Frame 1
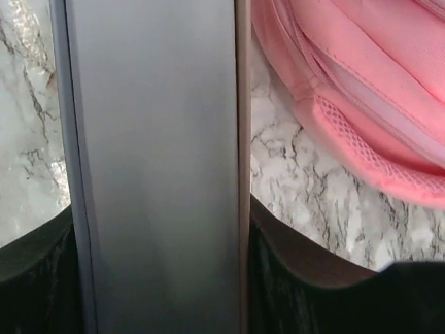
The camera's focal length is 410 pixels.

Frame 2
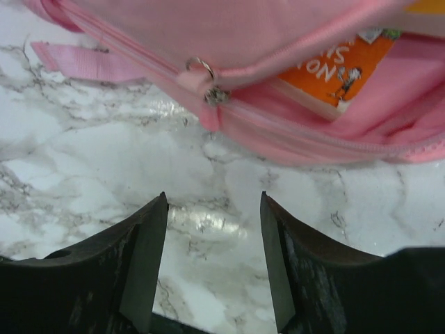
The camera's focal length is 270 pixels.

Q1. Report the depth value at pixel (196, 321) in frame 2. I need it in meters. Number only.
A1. 0.237

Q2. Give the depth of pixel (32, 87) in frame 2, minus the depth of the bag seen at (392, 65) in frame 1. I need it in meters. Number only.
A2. 0.085

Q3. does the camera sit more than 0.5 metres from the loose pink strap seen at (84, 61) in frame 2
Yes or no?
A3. no

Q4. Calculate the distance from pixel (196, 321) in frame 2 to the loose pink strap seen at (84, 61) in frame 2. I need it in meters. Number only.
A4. 0.256

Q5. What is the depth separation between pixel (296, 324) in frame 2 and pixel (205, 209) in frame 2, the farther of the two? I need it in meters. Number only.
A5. 0.154

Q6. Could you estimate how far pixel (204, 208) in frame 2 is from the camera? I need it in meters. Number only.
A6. 0.233

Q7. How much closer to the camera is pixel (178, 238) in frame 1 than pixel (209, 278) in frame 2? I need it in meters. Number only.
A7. 0.135

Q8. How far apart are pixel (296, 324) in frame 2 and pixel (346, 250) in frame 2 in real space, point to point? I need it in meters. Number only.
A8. 0.026

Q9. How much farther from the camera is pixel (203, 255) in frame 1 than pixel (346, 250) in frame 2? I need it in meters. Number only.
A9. 0.024

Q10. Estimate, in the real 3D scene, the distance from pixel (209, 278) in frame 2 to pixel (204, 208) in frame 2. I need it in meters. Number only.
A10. 0.061

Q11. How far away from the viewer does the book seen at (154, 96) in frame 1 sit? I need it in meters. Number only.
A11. 0.089

